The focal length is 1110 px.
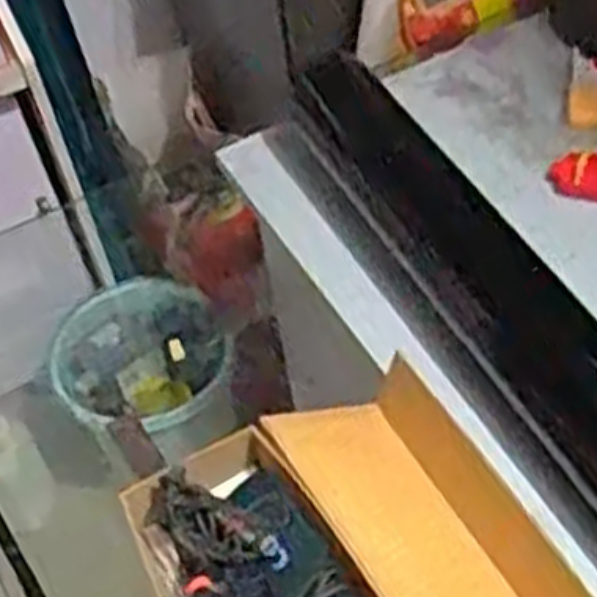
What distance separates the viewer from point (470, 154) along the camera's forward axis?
1.132 meters

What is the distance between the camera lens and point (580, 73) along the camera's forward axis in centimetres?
118.8

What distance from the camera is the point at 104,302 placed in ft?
5.439

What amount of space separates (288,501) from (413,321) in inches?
12.83

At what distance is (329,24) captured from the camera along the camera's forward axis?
176.4 centimetres

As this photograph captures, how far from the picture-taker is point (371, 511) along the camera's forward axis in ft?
3.071

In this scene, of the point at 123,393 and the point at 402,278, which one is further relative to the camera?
the point at 123,393

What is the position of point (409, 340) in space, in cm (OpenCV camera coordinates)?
(11.0, 4.1, 109.6)

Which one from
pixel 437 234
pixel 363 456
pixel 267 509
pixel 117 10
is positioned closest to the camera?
pixel 267 509

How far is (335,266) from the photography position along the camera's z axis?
1130mm

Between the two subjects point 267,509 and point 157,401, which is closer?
point 267,509

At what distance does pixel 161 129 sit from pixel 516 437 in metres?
1.076

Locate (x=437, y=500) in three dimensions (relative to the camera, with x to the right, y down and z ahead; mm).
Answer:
(118, 171, 924)

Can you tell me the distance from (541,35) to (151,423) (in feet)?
2.506

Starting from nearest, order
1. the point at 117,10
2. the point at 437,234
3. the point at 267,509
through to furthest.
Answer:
the point at 267,509 < the point at 437,234 < the point at 117,10

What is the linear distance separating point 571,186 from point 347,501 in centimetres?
39.4

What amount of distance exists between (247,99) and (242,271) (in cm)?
36.0

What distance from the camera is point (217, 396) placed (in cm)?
160.2

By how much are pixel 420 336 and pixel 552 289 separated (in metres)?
0.138

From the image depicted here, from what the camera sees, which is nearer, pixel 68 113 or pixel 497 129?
pixel 497 129

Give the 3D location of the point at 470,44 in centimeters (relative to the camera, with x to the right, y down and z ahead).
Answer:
(19.5, -28.2, 127.7)

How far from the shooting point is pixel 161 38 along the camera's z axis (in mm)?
1815

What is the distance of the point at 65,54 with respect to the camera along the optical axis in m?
1.831
